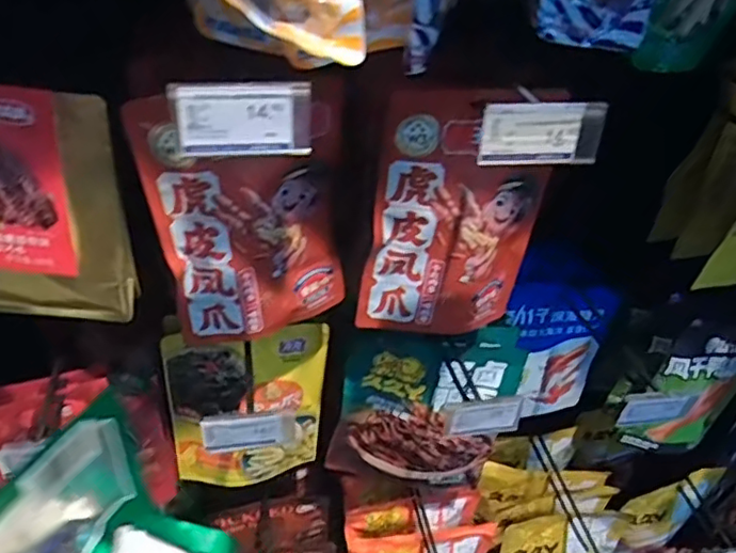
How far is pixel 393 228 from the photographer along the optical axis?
563 millimetres

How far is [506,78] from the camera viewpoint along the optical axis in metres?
0.656

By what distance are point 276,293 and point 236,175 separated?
129 mm

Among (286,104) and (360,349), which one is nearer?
(286,104)

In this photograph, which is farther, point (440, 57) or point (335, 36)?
point (440, 57)

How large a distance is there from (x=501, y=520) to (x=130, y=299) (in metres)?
0.672

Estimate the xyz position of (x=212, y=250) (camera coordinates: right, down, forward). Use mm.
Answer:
(-129, -22, 528)

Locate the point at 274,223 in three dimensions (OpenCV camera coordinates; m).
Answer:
(-0.079, -0.045, 0.536)

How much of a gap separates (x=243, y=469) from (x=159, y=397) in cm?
16.0

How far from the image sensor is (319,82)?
50.0 centimetres

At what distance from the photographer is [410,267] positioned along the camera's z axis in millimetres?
588

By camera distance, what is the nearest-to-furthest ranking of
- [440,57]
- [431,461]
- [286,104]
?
[286,104]
[440,57]
[431,461]

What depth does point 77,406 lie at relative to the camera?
0.640 m

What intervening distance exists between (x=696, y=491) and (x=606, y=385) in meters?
0.223

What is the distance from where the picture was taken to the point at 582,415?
107.8 centimetres

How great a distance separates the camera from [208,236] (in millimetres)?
521

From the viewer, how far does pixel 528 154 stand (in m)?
0.418

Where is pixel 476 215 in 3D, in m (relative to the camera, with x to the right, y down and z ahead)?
(0.095, -0.054, 0.555)

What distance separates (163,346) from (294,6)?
41.8 cm

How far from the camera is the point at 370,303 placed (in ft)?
2.021

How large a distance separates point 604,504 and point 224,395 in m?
0.613

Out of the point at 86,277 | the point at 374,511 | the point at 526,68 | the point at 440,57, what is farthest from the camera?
the point at 374,511

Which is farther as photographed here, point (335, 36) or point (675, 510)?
point (675, 510)
